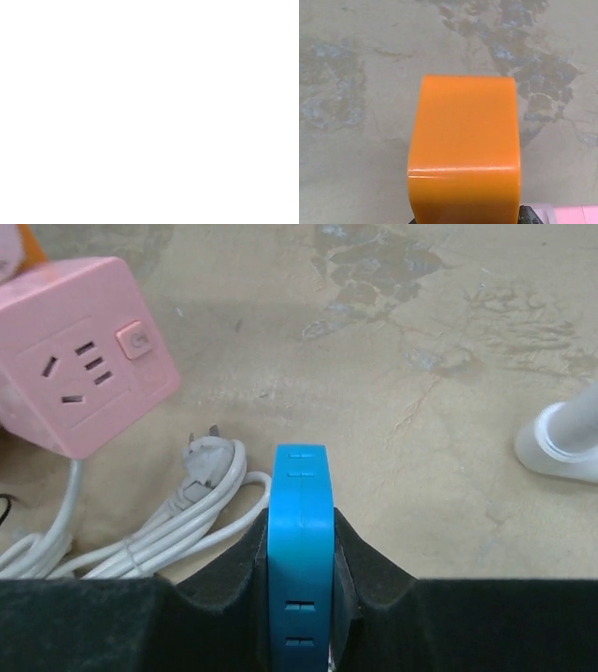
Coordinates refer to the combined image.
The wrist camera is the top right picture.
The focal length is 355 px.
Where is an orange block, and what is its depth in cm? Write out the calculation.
Location: (464, 141)
Edges: (409, 197), (520, 200)
Apparent size = √((520 − 409)² + (200 − 197)²) = 111 px
Actual size ≈ 3.0 cm
Depth = focal length × actual size ÷ apparent size = 355 × 3.0 ÷ 111 = 9.6 cm
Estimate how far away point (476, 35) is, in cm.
35.5
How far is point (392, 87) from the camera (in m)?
0.32
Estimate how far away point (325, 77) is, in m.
0.29
